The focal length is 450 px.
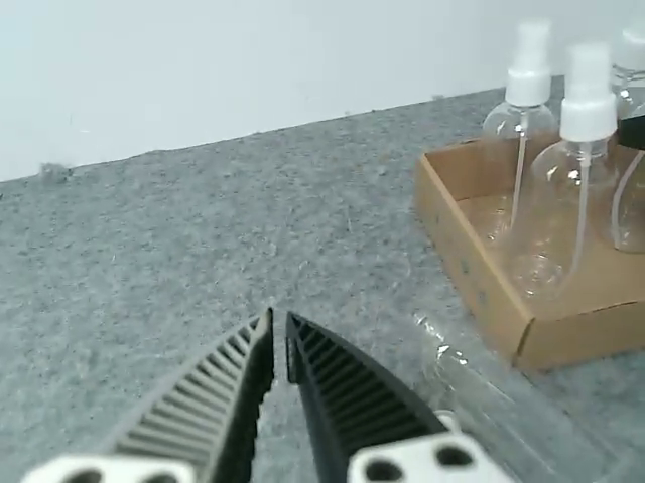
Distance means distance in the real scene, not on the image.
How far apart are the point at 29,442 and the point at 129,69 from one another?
1.055 feet

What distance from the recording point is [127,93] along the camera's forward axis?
43.0cm

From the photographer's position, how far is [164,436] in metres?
0.08

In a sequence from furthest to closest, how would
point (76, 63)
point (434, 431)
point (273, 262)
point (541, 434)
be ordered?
point (76, 63) → point (273, 262) → point (541, 434) → point (434, 431)

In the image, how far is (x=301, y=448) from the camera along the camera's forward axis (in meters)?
0.21

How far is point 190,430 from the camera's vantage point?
0.08 metres

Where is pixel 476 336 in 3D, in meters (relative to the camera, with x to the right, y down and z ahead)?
(0.085, 0.051, 0.250)

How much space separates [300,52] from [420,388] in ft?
1.09

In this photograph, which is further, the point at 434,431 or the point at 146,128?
the point at 146,128

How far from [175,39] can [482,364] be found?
1.205 feet

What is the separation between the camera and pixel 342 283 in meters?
0.28

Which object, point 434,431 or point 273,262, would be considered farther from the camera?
point 273,262

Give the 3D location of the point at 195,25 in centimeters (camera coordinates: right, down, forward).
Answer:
(-11.1, -19.3, 40.3)

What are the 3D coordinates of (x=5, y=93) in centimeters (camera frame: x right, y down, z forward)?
(-29.1, -14.0, 41.8)

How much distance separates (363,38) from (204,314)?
0.31 m

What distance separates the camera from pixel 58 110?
0.43 metres

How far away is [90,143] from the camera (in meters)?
0.45

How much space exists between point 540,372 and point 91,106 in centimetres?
43.5

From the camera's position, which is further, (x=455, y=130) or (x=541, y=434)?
(x=455, y=130)

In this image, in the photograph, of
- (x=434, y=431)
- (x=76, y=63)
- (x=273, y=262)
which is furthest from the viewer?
(x=76, y=63)

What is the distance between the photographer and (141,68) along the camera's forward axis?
1.373 feet

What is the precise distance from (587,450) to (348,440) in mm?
178

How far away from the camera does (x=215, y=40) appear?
41.4 cm
